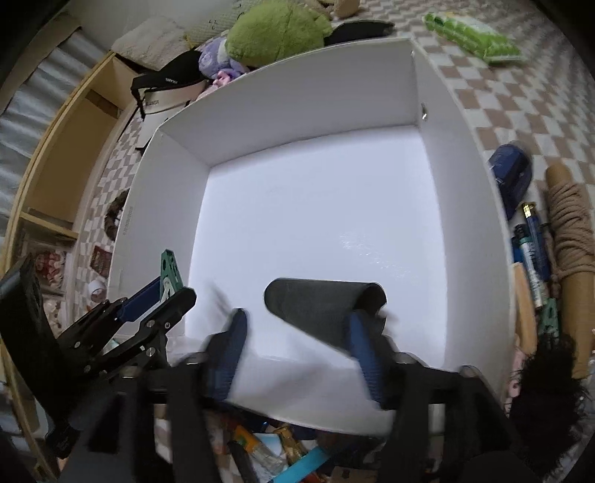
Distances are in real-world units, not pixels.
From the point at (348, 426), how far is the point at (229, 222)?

~25.5 centimeters

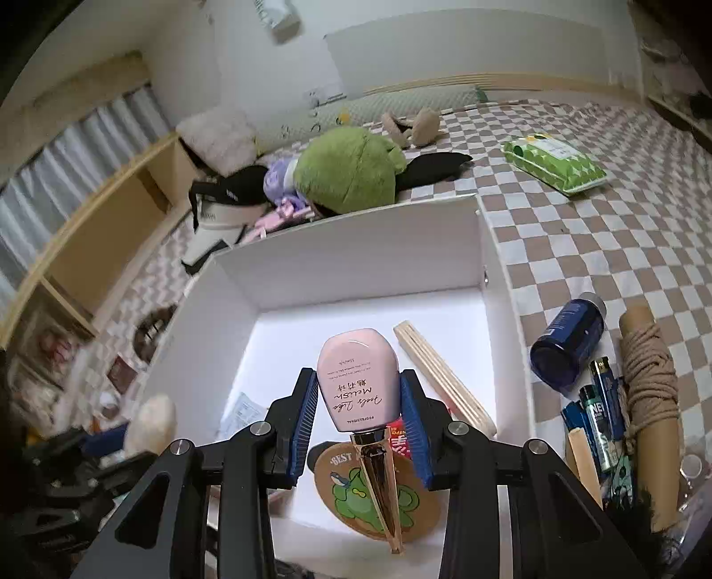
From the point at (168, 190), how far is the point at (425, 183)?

~107.1 centimeters

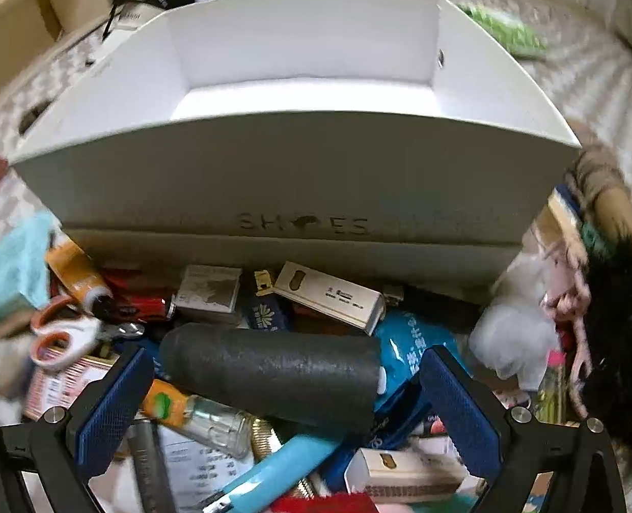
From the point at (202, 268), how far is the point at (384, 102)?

~24.3 centimeters

